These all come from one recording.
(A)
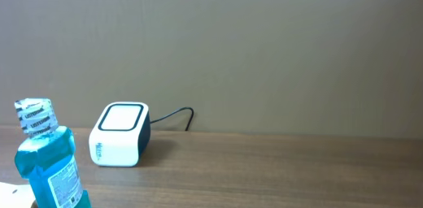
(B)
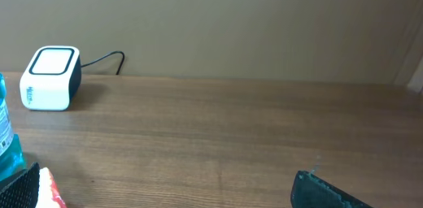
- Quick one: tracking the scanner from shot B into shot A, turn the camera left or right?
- right
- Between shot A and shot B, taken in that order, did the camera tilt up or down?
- down
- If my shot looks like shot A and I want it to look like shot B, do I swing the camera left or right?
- right
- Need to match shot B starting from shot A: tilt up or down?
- down
